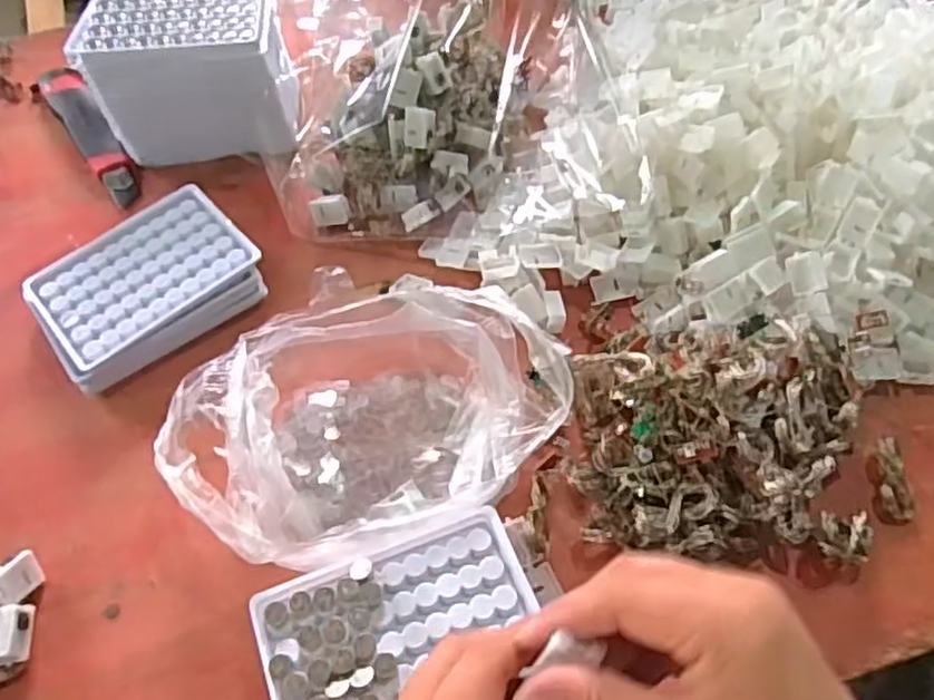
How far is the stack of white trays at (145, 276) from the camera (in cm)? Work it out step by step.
Edge pixels: (48, 342), (242, 232)
True size ≈ 14.8 cm
Size in the image = sqrt((242 - 48)^2 + (342 - 232)^2) = 223 px
Focal length ≈ 750 px
Distance from the camera = focal length * true size / size in the image = 750 * 14.8 / 223 = 49.8 cm
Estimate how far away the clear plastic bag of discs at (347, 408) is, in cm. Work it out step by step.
Edge pixels: (166, 419), (567, 419)
True size ≈ 22.8 cm
Size in the image = 567 - 166 = 401 px
Distance from the camera = focal length * true size / size in the image = 750 * 22.8 / 401 = 42.6 cm
